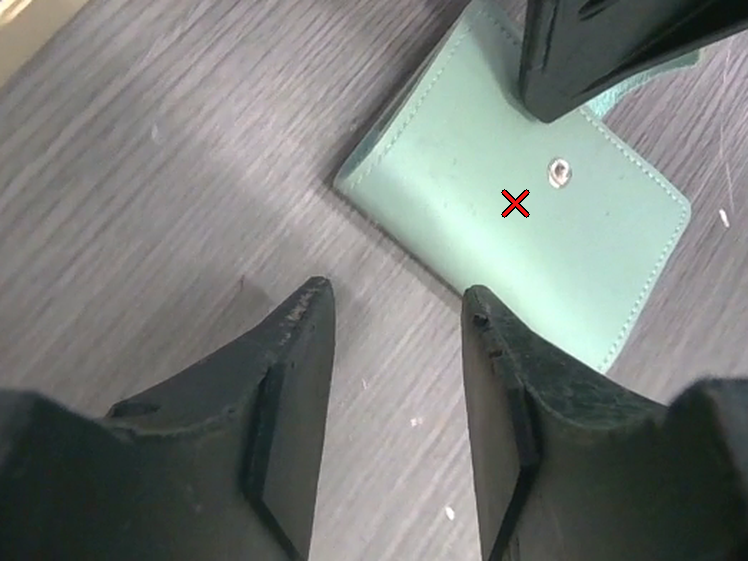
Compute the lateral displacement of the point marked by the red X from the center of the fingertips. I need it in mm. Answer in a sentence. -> For the fingers to line up with the point marked by the red X, the hand should shift 35 mm right.
